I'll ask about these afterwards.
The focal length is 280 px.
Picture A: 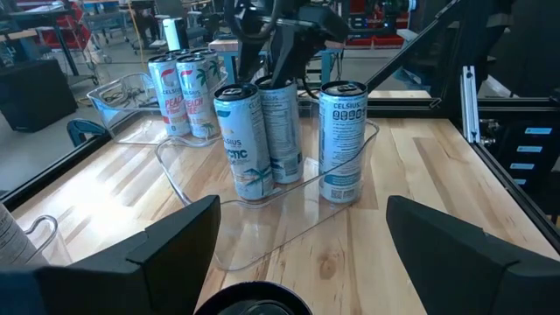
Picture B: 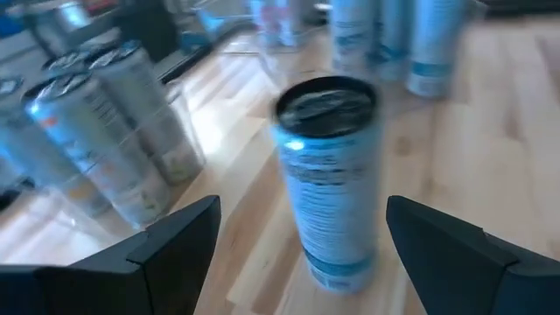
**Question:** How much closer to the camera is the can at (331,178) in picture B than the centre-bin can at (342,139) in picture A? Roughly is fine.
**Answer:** 204 mm

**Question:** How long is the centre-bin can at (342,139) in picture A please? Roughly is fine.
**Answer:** 164 mm

